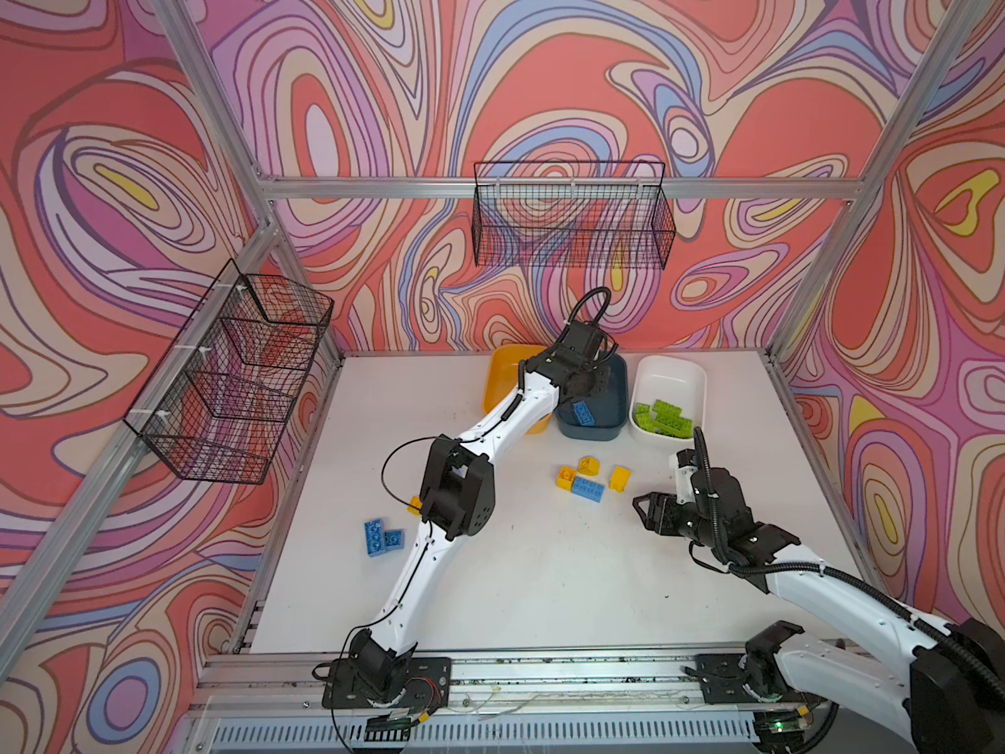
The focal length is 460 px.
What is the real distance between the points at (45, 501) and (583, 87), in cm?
99.0
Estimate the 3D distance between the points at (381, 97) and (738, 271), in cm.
85.3
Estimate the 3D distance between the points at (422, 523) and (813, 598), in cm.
49.9
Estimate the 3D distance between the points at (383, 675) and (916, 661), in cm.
62.5
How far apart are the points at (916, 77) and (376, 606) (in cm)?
123.4
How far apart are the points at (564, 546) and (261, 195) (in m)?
0.92
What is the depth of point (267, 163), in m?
0.90
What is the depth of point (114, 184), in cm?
62.1
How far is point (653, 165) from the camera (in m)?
0.93
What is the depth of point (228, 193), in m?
0.86
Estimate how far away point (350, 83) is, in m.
0.81
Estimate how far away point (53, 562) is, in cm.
50.3
